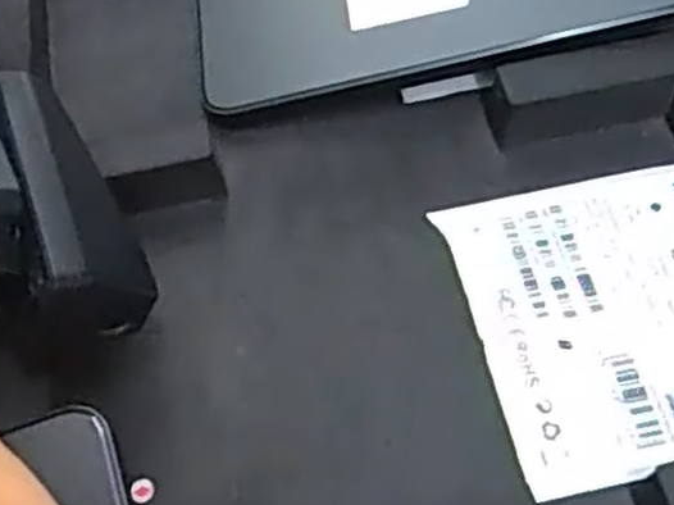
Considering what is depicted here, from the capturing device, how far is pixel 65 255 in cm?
21.0

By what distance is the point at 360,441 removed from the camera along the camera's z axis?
25.0 cm

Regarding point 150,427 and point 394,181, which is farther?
point 394,181

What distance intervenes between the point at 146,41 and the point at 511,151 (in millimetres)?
126

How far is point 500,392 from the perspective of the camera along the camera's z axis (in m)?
0.253

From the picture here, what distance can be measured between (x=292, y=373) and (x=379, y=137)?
0.081 metres

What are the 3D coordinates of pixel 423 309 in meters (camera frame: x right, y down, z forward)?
(0.023, 0.015, 0.266)

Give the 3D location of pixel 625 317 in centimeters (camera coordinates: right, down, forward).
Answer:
(7.6, 1.7, 26.1)

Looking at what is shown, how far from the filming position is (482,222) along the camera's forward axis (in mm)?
276

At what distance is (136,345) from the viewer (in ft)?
0.853

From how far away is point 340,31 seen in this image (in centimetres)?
29.6

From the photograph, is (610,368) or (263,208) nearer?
(610,368)

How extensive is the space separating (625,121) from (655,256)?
0.046 metres

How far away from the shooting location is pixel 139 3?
0.328 metres

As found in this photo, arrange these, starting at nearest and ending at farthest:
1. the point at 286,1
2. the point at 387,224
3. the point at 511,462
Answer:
the point at 511,462 → the point at 387,224 → the point at 286,1

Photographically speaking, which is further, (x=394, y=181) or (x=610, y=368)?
(x=394, y=181)

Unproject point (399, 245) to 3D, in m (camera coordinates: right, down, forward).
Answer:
(0.017, -0.002, 0.275)

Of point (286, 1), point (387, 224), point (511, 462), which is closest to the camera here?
point (511, 462)

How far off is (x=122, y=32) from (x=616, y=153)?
0.164m

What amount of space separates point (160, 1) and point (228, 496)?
17.3cm

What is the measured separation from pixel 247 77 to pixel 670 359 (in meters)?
0.141

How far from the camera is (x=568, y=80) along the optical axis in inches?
10.90

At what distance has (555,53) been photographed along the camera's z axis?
0.279 metres
